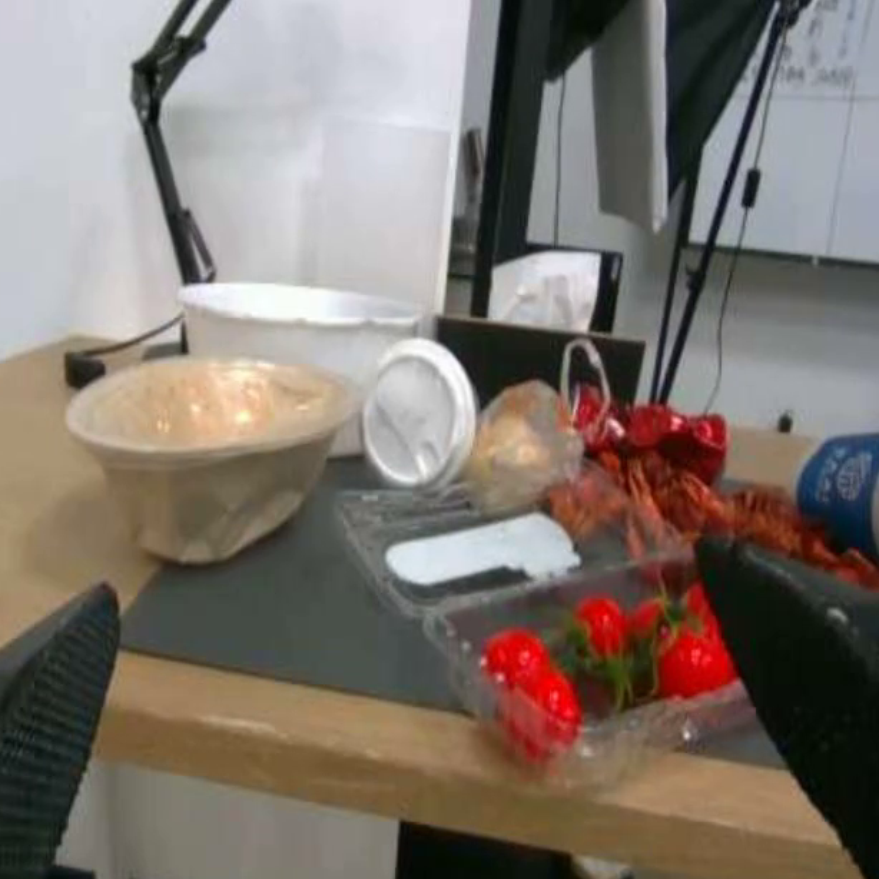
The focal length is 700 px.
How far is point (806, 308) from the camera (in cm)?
270.3
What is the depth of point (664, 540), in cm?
39.7
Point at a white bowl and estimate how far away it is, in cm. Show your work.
Pixel: (226, 414)
Edge pixels: (181, 358), (281, 523)
Size in pixels = √((281 − 181)² + (523 − 358)²) = 193 px
True size ≈ 11.6 cm
Depth = focal length × true size / size in pixels = 700 × 11.6 / 193 = 42.1 cm
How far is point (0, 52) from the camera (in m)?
0.83
